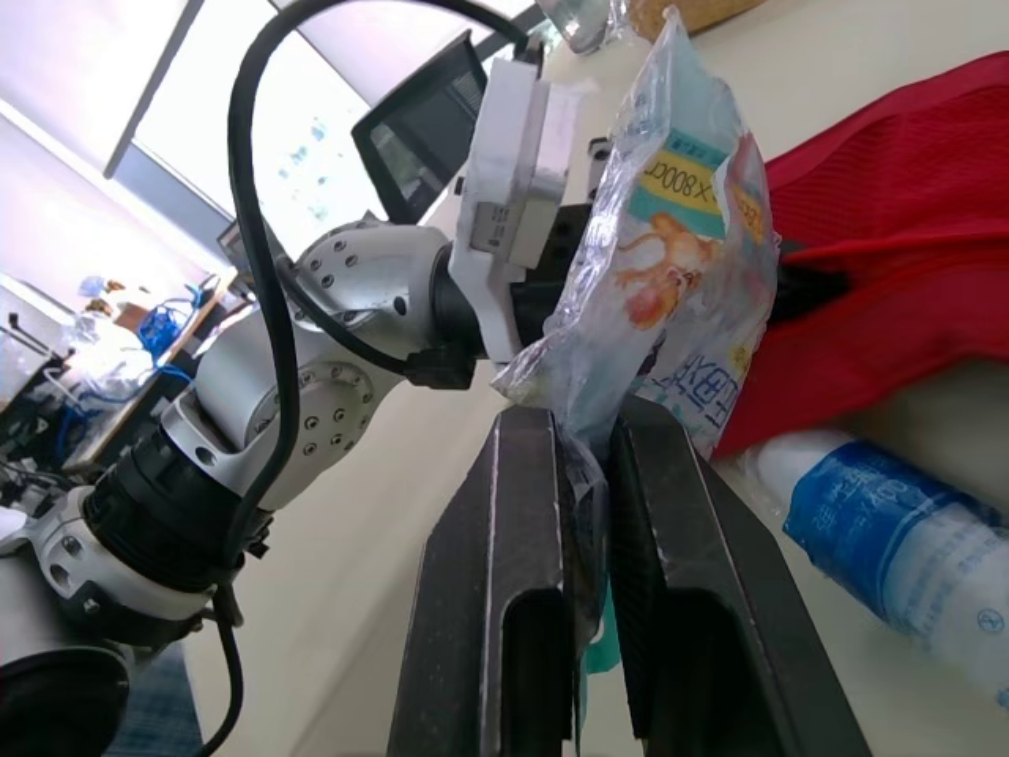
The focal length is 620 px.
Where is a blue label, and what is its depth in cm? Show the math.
Location: (856, 505)
Opposite edges: (822, 570), (924, 476)
Size in the image = √((924 - 822)² + (570 - 476)²) = 139 px
Physical size ≈ 3.7 cm
Depth = focal length × physical size / size in the image = 620 × 3.7 / 139 = 16.5 cm
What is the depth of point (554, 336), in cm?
8.4
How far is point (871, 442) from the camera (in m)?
0.19
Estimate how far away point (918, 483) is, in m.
0.16
